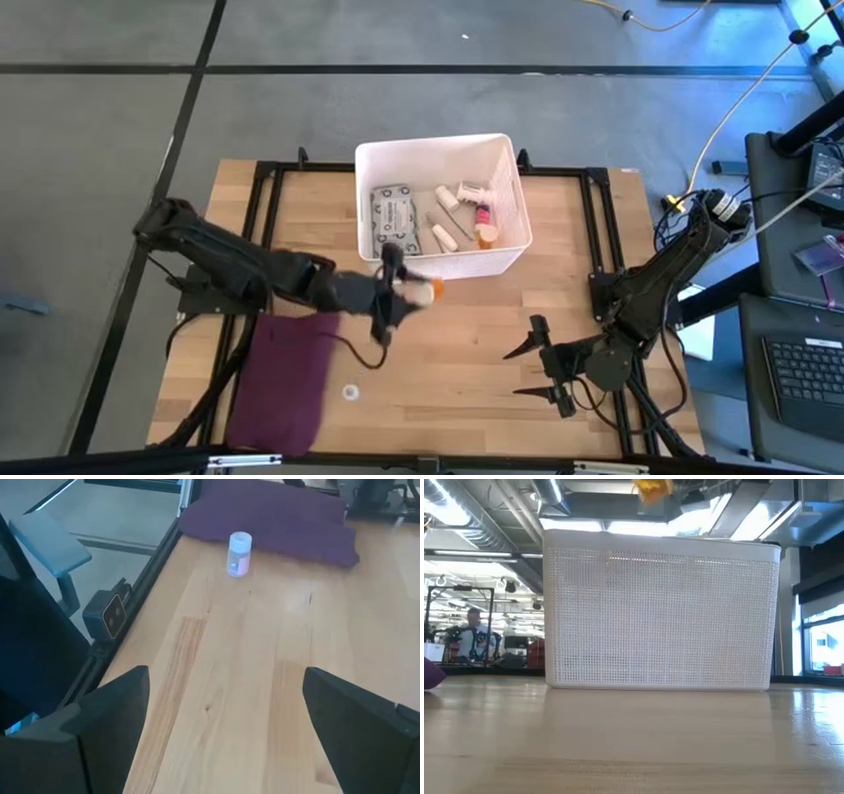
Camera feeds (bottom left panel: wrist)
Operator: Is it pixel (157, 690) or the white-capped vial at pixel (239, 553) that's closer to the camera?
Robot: pixel (157, 690)
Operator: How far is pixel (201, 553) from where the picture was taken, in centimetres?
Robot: 48.9 centimetres
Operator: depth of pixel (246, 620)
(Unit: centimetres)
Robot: 38.7 centimetres
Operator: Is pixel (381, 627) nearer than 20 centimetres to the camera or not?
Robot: no
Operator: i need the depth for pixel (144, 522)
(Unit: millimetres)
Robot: 2243 millimetres
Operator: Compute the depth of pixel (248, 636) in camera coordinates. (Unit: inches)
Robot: 14.6 inches
